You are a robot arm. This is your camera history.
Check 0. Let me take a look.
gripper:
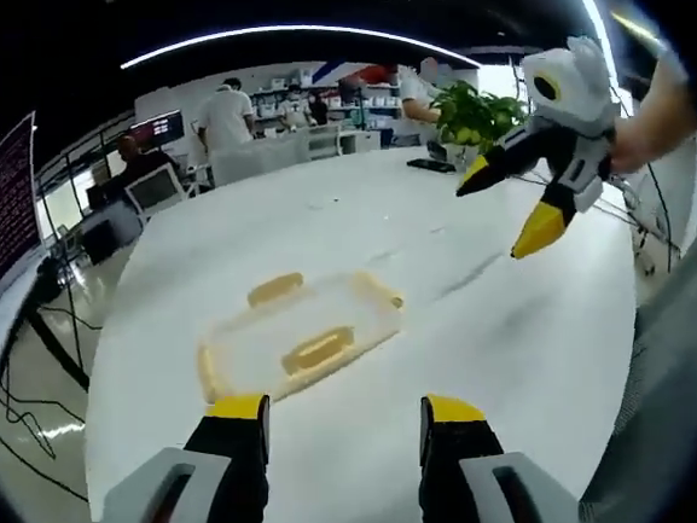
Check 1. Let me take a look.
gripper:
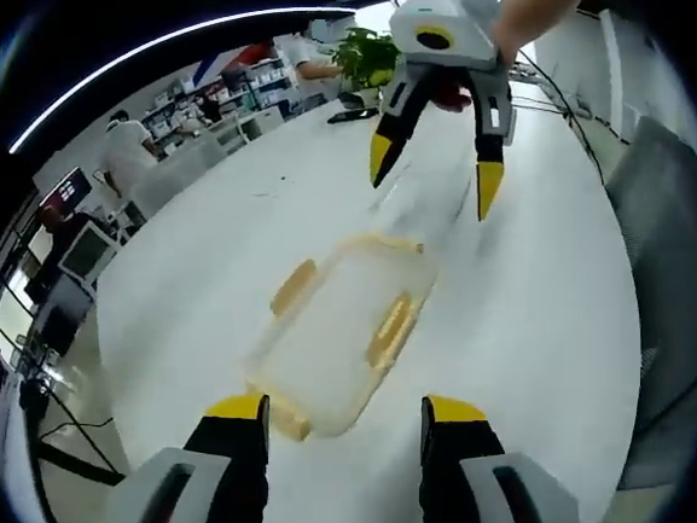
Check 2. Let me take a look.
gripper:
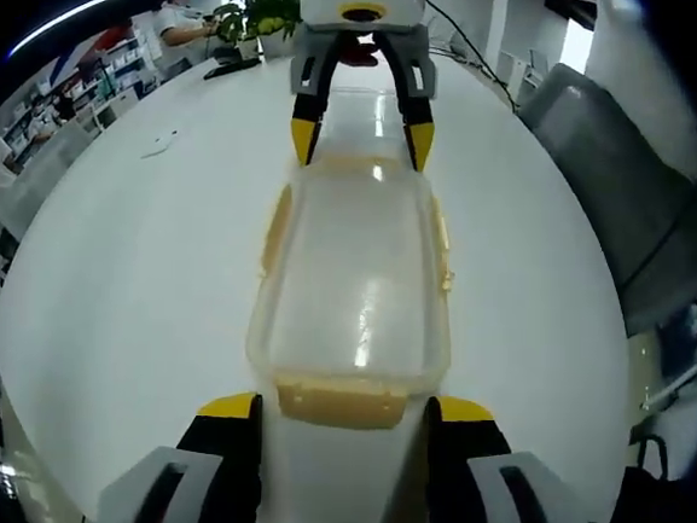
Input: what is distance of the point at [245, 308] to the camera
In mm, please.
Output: ~148 mm.
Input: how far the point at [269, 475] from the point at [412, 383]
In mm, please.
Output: ~94 mm.
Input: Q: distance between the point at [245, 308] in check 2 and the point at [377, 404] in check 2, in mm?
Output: ~96 mm.
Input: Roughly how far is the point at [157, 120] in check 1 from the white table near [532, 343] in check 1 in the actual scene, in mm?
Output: ~6004 mm.
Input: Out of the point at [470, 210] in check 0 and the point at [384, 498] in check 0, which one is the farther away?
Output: The point at [470, 210] in check 0.
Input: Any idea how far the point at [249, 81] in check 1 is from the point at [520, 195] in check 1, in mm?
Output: ~4902 mm.
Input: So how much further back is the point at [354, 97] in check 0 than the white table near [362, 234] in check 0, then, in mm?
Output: ~3636 mm.
